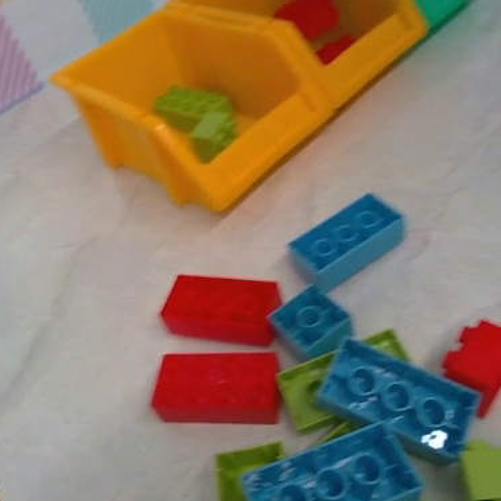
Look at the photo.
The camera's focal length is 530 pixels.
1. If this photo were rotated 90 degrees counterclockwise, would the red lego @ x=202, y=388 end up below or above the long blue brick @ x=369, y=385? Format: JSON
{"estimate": "below"}
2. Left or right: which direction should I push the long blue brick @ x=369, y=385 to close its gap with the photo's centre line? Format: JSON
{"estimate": "left"}
